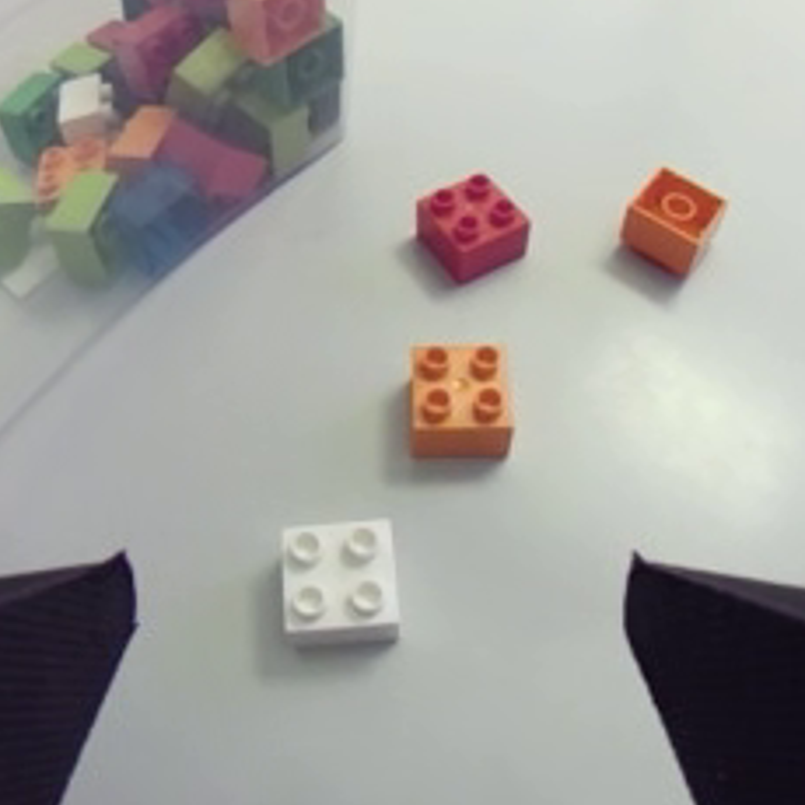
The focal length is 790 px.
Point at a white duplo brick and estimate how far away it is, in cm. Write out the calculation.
Position in the image: (341, 579)
Edges: (341, 523), (341, 642)
Span in the image = 642 - 523 = 119 px
Real span ~ 3.4 cm
Depth = focal length * real span / span in the image = 790 * 3.4 / 119 = 22.6 cm
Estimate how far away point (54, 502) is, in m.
0.252
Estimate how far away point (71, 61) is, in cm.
19.6
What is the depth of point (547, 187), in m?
0.322
